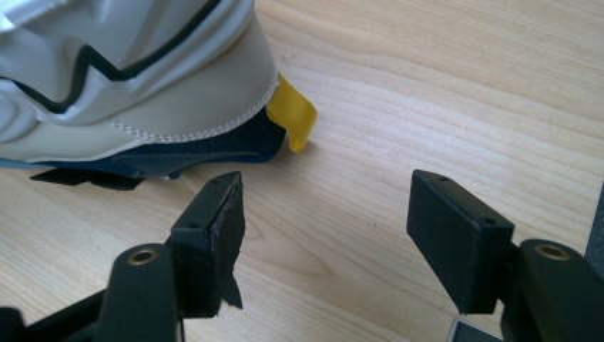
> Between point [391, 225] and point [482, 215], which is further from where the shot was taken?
For point [482, 215] versus point [391, 225], the deeper object is point [391, 225].
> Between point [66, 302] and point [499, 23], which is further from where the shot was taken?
For point [499, 23] versus point [66, 302], the deeper object is point [499, 23].
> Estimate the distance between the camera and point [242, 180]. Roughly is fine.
The depth of point [242, 180] is 7 in.
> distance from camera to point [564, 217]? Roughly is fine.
The camera's distance to point [564, 217] comes out to 6 in.
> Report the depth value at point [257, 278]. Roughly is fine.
The photo places point [257, 278] at a depth of 6 in.
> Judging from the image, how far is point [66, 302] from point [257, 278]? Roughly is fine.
The distance from point [66, 302] to point [257, 278] is 4 in.
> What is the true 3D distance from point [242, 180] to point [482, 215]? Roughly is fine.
The straight-line distance between point [242, 180] and point [482, 215] is 5 in.
